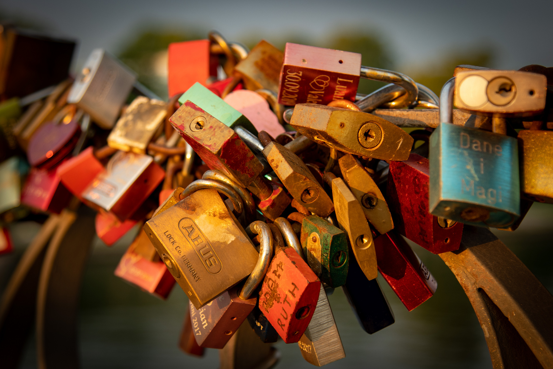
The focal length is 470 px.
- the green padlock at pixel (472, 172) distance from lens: 20 centimeters
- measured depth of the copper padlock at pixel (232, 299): 25 centimeters
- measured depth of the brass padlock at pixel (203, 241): 25 centimeters
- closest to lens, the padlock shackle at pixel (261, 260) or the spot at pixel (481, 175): The spot at pixel (481, 175)
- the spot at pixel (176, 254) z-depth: 24 centimeters
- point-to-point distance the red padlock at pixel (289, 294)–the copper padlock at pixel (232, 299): 4 centimeters
